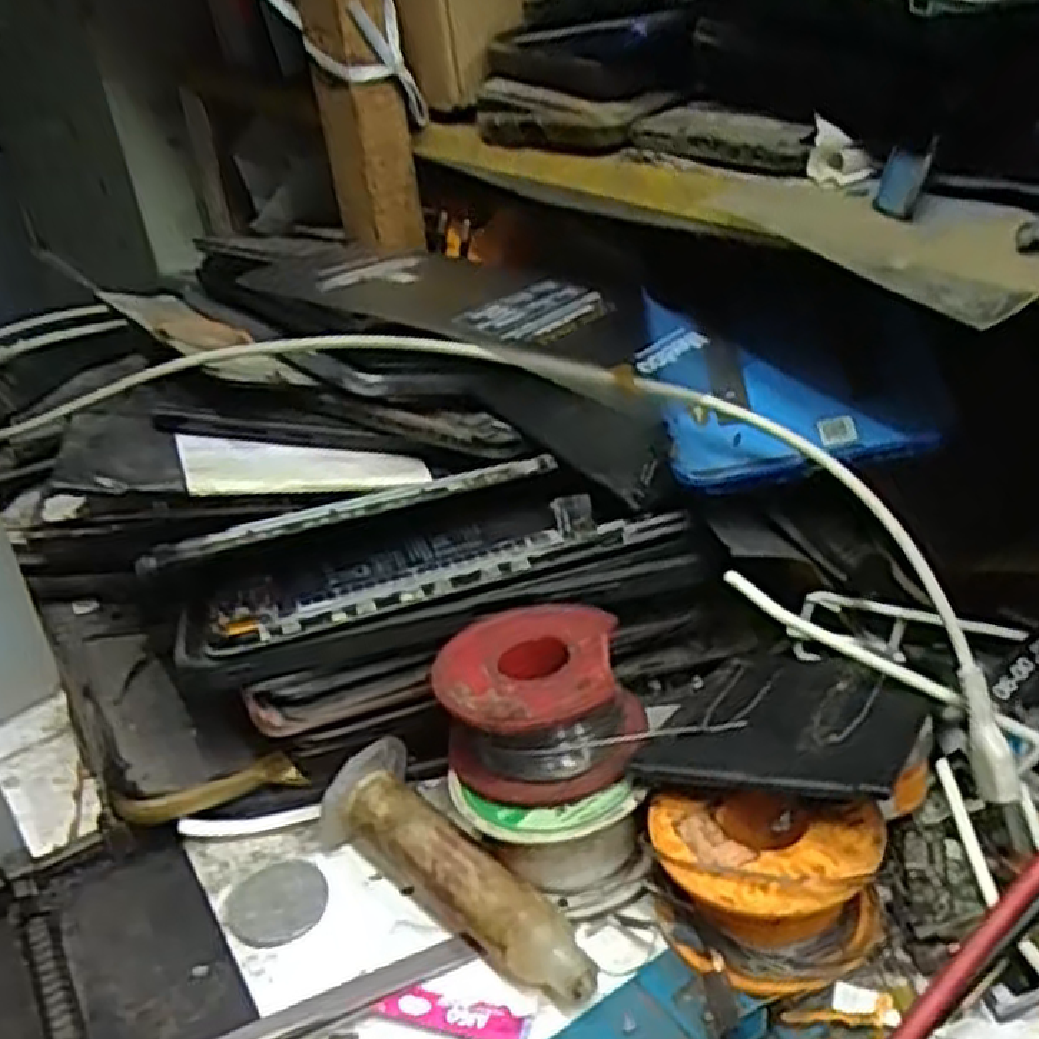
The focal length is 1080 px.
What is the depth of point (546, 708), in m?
0.270
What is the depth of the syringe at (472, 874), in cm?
27.6
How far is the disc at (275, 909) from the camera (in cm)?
28.8
